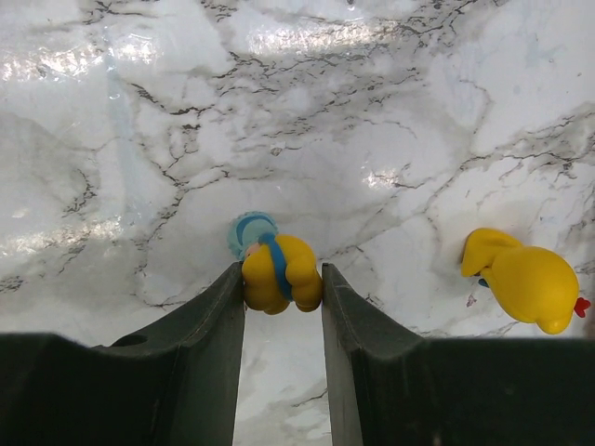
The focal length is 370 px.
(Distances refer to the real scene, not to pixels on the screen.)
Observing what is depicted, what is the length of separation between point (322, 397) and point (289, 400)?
0.021 metres

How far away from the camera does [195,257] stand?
0.171 metres

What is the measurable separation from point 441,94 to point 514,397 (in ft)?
0.557

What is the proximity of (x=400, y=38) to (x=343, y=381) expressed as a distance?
5.75 inches

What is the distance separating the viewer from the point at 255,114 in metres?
0.155

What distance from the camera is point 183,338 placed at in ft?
0.249

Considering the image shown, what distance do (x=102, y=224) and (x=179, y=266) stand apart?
38 mm

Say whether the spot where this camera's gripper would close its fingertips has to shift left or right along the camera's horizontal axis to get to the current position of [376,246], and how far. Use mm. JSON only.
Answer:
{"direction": "right", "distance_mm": 47}

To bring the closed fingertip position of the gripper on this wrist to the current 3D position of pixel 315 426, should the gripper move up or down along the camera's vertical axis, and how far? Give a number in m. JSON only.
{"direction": "down", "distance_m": 0.109}

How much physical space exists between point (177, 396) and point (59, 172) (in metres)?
0.121

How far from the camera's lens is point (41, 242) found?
0.496ft

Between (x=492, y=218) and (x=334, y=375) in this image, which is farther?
(x=492, y=218)

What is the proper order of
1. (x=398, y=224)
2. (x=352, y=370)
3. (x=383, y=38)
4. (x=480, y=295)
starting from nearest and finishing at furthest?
(x=352, y=370)
(x=383, y=38)
(x=398, y=224)
(x=480, y=295)

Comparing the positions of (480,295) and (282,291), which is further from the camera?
(480,295)

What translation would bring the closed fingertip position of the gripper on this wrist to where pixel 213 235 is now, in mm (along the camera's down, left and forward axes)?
(-15, 34, 20)

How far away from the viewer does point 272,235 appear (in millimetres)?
142

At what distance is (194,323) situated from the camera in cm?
8.6

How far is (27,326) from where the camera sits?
16.2 centimetres

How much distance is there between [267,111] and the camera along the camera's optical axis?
15.6 cm

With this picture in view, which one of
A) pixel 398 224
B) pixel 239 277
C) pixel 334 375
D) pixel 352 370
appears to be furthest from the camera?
pixel 398 224

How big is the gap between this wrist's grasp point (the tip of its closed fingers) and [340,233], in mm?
48

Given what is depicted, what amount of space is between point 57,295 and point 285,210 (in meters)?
0.109

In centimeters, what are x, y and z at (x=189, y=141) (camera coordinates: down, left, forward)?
(-3.6, 4.6, 15.2)

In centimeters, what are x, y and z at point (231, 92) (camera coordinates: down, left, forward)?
(-5.6, 2.8, 14.9)

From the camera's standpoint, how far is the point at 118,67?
136mm

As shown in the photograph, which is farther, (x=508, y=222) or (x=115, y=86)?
(x=508, y=222)

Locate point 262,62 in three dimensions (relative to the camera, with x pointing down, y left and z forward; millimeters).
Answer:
(-68, 15, 149)
